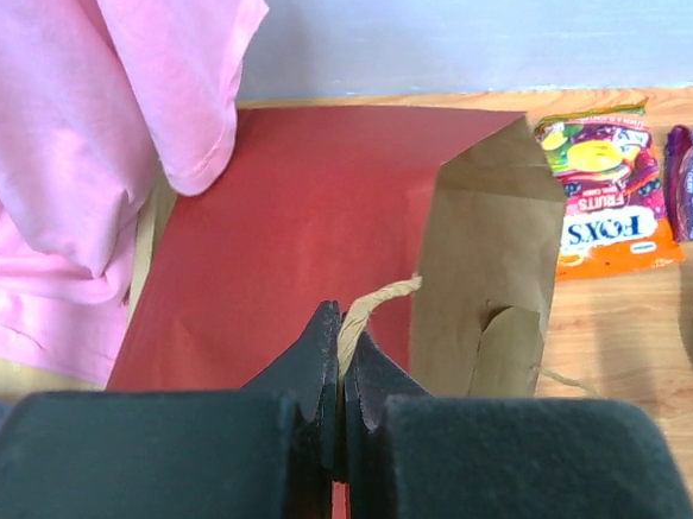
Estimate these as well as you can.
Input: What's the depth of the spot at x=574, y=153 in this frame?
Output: Approximately 18.1 inches.
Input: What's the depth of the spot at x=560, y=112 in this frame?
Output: Approximately 20.1 inches.
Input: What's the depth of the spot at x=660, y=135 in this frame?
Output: Approximately 19.8 inches.
